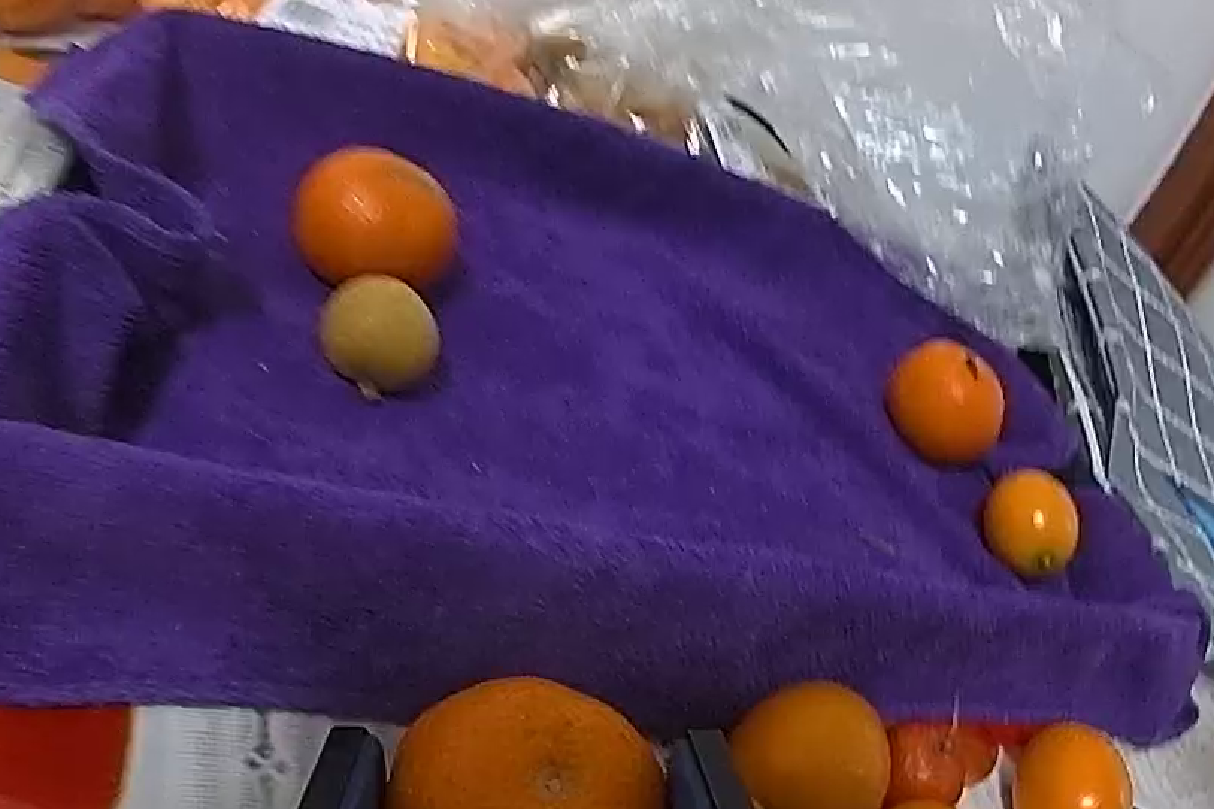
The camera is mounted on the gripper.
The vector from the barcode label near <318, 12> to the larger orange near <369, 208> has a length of 0.17 m.
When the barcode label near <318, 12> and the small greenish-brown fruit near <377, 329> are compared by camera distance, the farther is the barcode label.
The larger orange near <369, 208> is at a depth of 0.21 m.
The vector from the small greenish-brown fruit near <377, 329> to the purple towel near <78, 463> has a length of 0.09 m.
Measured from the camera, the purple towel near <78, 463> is 0.12 m away.
